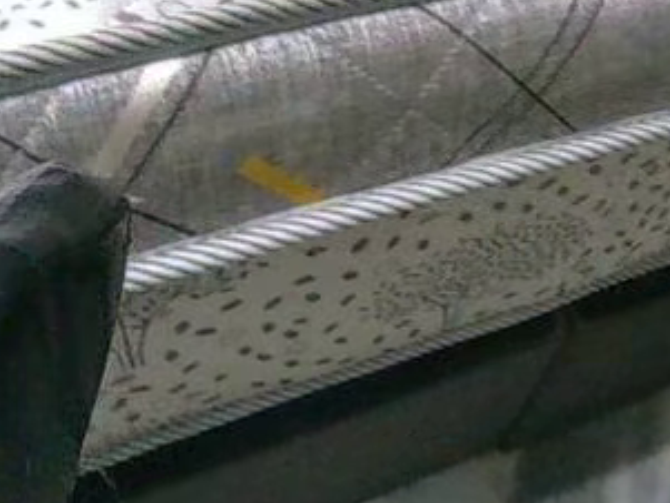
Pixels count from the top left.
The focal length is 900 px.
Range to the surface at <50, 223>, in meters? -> 0.082 m
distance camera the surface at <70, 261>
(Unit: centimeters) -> 8.1 cm
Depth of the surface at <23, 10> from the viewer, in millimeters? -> 269 mm
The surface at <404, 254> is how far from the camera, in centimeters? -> 34.6 cm
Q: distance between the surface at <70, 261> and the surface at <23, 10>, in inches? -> 8.4 in
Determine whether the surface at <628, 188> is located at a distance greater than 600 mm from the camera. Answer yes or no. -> No
